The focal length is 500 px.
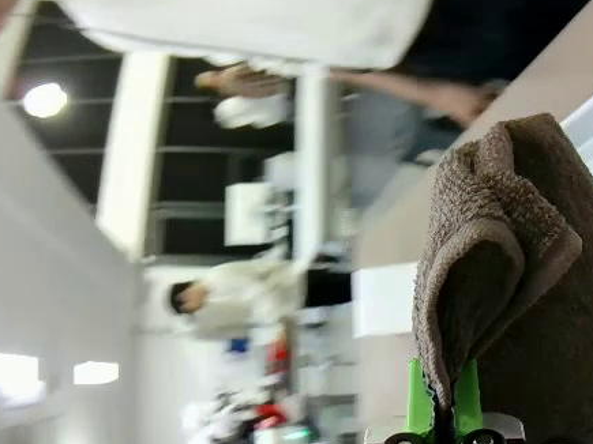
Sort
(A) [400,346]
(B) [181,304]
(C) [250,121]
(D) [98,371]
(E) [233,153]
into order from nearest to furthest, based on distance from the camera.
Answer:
(A) [400,346]
(B) [181,304]
(D) [98,371]
(C) [250,121]
(E) [233,153]

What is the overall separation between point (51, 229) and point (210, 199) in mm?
3016

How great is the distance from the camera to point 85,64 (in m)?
6.43

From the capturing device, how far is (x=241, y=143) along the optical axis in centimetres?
657.8

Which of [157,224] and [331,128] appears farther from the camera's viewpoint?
[157,224]

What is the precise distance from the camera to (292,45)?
1.960 feet

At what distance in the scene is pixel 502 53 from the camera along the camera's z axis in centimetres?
59.7

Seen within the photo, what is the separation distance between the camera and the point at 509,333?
0.473 ft

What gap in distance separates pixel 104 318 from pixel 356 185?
278.1 cm

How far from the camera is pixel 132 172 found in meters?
6.09

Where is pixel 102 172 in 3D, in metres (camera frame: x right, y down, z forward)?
(-2.478, -0.646, 6.031)

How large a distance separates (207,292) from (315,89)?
1245mm

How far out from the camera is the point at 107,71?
644.6 centimetres

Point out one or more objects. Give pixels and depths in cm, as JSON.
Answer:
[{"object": "cloth", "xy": [529, 298], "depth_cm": 12.3}]

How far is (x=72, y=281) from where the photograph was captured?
153.10 inches

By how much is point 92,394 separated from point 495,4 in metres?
4.49

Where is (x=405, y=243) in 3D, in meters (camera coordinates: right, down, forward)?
(0.189, 0.036, 0.850)

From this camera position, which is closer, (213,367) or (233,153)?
(213,367)
